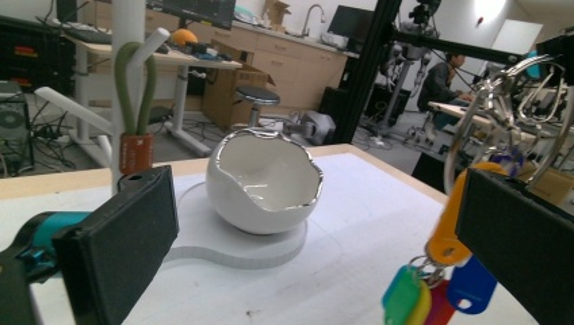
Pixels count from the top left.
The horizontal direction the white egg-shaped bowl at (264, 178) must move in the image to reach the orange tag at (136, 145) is left.
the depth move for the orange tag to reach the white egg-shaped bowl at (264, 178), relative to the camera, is farther
